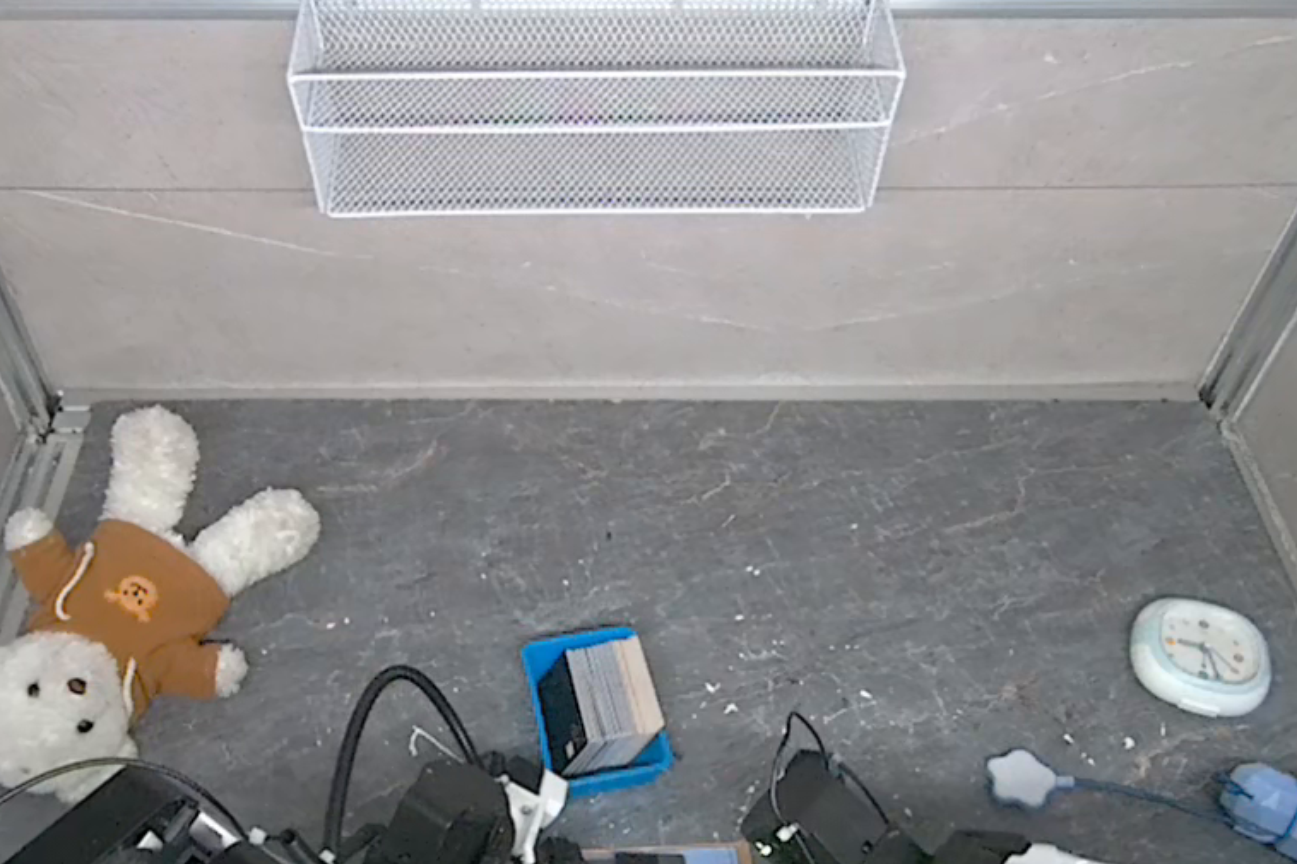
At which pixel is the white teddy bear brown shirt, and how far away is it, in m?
(124, 608), 0.974 m
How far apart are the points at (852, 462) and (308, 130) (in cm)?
58.3
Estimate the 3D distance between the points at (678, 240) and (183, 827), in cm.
74.0
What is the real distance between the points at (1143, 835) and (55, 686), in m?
0.821
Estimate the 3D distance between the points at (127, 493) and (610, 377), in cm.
47.8
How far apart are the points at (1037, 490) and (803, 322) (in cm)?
27.0
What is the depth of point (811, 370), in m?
1.254
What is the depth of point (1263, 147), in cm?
105.9
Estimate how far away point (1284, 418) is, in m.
1.207
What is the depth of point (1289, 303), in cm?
115.7
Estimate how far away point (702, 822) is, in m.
0.953
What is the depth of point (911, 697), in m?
1.021
